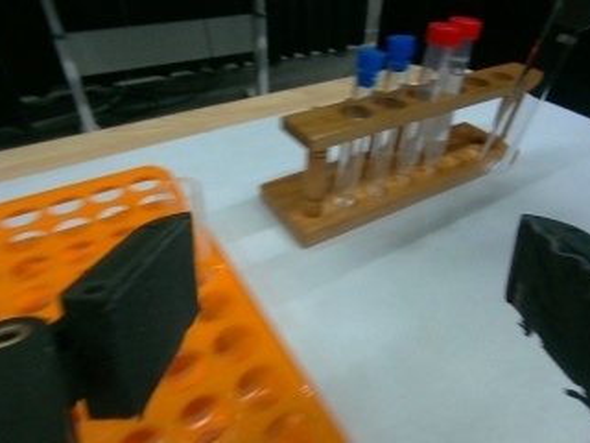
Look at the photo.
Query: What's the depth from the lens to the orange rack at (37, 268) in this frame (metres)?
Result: Around 0.203 metres.
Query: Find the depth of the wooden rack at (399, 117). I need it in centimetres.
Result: Somewhere near 25.6 centimetres.
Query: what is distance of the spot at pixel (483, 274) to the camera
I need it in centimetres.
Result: About 26.5 centimetres from the camera.
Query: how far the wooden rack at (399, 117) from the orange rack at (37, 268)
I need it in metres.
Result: Best guess: 0.221 metres.
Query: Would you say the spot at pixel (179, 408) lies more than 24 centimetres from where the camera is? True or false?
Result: False.
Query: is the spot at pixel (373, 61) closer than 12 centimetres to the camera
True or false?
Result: False.
